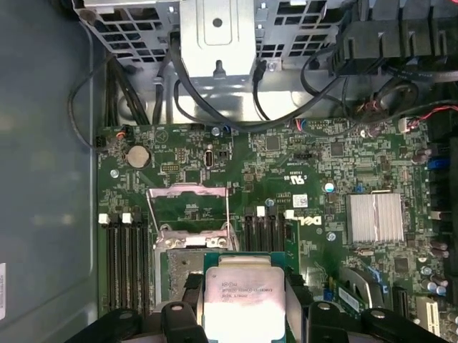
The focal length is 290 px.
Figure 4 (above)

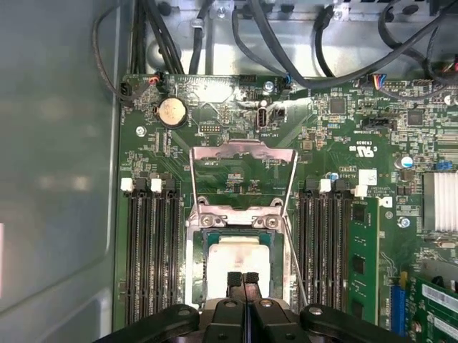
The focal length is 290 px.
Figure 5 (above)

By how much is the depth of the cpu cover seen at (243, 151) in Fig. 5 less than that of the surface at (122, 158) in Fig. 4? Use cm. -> 5.9 centimetres
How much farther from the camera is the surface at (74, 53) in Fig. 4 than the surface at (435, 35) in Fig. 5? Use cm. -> 3.1 centimetres
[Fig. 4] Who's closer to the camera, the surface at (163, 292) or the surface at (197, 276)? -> the surface at (197, 276)
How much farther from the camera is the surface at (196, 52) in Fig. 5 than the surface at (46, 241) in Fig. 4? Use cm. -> 3.7 centimetres
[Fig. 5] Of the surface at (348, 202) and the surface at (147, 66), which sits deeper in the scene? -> the surface at (147, 66)
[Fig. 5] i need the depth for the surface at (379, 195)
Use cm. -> 20.7 centimetres
